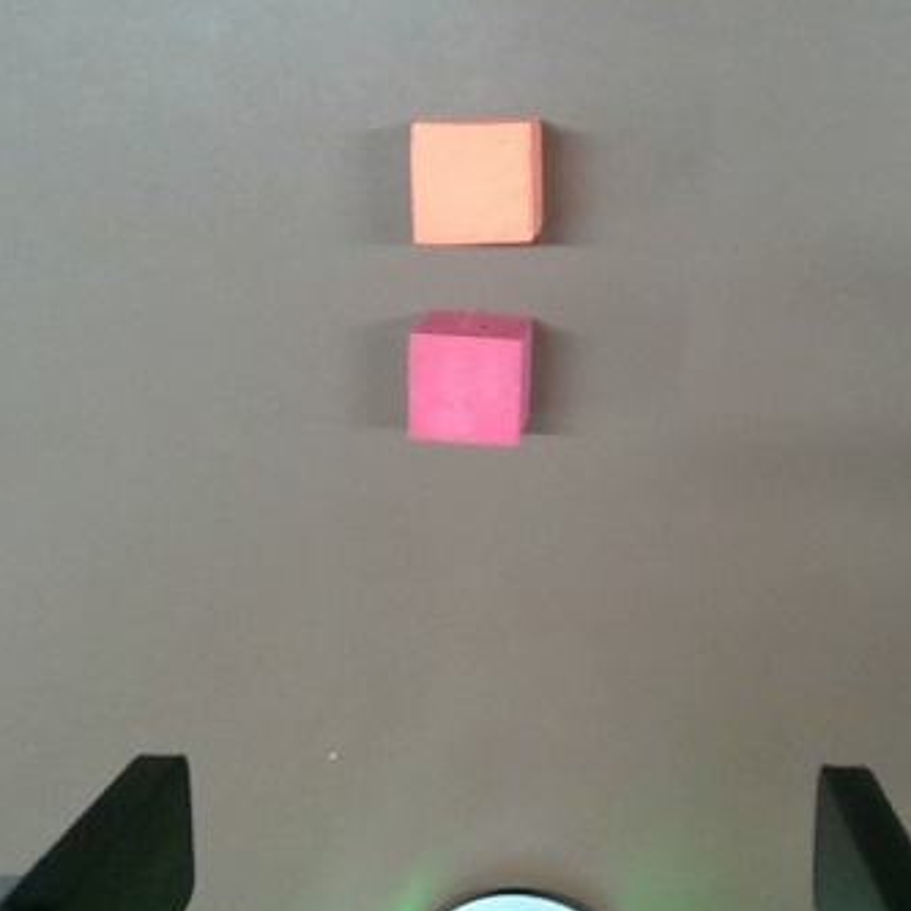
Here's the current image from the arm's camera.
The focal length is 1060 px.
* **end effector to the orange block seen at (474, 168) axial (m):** 0.378
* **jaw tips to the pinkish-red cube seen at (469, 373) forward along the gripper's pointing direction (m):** 0.403
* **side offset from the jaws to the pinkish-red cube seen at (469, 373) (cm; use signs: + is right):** -4.5
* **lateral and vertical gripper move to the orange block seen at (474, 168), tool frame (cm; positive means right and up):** -3.9, 15.7
